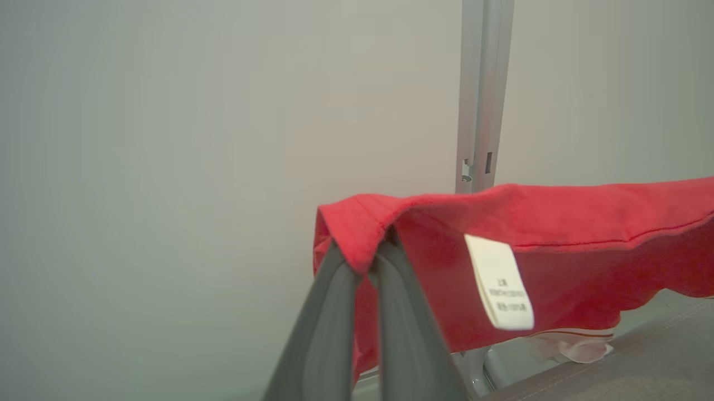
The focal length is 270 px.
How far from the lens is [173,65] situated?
24.8cm

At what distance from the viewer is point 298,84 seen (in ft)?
0.848

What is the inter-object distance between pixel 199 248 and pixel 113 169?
11.3 cm

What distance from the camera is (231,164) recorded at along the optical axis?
25.8 cm

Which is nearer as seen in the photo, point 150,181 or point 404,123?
point 150,181

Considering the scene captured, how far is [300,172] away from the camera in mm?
281

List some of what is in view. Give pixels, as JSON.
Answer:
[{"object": "metal post", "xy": [481, 95]}, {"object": "white care label", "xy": [500, 283]}, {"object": "garment", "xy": [580, 222]}]

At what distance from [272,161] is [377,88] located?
0.129 meters

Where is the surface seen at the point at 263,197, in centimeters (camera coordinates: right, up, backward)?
(-9.5, -0.5, -27.9)

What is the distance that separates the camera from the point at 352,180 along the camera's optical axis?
12.25 inches

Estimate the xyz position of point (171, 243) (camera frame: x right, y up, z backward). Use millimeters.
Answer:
(-194, -52, -282)

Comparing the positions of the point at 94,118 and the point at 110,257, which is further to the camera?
the point at 110,257

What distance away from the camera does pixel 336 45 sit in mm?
260

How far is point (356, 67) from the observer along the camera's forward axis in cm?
26.5

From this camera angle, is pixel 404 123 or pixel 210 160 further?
pixel 404 123

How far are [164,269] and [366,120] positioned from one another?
27.8 centimetres

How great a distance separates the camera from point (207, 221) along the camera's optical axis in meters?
0.275

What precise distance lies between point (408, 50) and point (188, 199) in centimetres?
26.4
